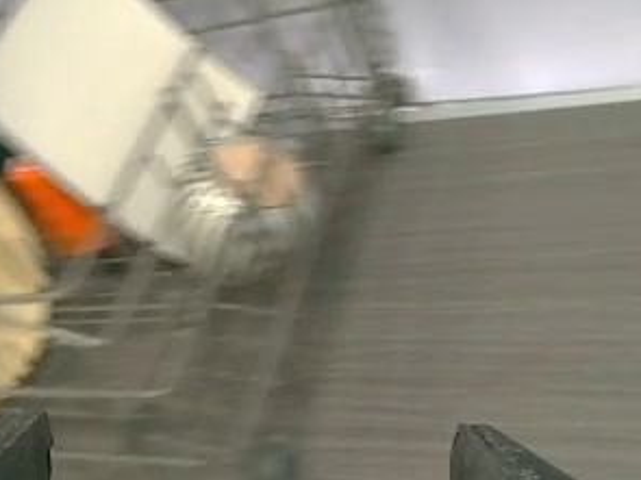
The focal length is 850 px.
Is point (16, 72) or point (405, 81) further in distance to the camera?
point (405, 81)

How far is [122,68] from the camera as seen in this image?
69.2cm

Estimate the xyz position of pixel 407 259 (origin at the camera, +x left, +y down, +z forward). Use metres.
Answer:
(-0.066, 0.016, 0.662)

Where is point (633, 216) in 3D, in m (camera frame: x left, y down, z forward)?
(-0.222, -0.015, 0.628)

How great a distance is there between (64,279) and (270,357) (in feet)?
0.72

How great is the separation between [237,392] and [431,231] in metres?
0.20

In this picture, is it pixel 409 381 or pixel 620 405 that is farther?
pixel 409 381

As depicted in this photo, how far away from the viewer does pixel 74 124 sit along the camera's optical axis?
641 mm

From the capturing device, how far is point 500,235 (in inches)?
25.60

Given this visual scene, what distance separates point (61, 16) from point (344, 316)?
0.32 meters

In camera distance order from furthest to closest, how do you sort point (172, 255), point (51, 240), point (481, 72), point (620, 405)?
point (481, 72)
point (51, 240)
point (172, 255)
point (620, 405)

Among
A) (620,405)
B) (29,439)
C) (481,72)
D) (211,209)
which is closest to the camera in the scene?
(29,439)

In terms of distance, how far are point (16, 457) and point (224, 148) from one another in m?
0.47

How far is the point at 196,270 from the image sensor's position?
598 millimetres

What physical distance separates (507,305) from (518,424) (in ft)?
0.32

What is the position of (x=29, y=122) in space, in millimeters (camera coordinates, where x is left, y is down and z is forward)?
(210, -84, 613)

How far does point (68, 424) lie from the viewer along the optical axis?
644mm

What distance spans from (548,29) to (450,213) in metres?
0.19

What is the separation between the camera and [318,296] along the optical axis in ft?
2.17

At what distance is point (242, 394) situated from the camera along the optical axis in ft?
2.02

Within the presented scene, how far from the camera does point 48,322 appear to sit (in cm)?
70.5

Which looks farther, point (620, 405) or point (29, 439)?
point (620, 405)

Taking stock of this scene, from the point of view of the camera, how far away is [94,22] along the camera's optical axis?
68.8 cm
